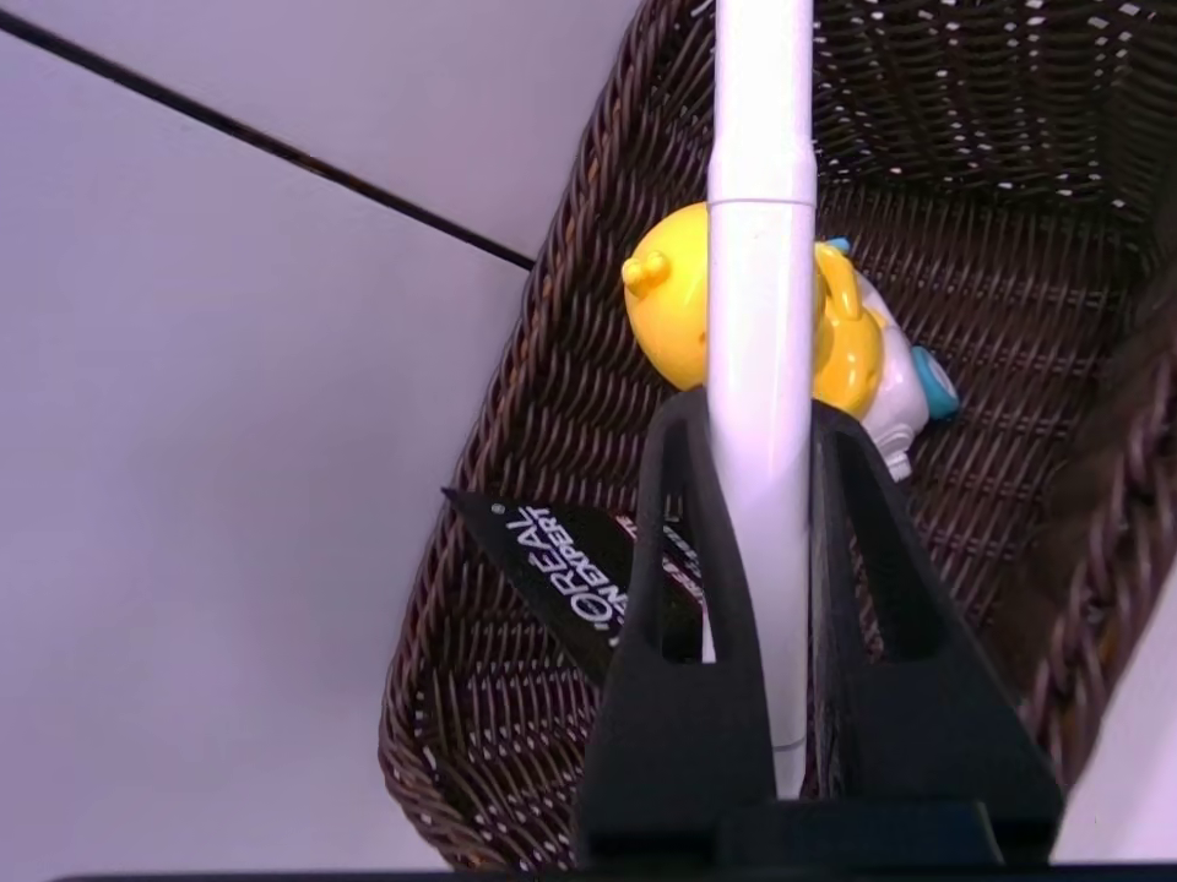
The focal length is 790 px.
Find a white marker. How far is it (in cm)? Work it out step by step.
Position in the image: (758, 306)
Edge pixels: (707, 398), (810, 399)
Span in pixels = sqrt((810 - 707)**2 + (399 - 398)**2) = 103 px
Actual span ~ 1.9 cm
Distance from the camera = focal length * actual span / span in pixels = 790 * 1.9 / 103 = 14.6 cm
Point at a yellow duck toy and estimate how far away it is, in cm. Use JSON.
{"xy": [667, 294], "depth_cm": 19.7}
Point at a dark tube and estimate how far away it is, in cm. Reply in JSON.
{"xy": [557, 571], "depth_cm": 19.9}
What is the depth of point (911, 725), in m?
0.095
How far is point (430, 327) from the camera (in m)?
0.259
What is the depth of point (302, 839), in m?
0.295
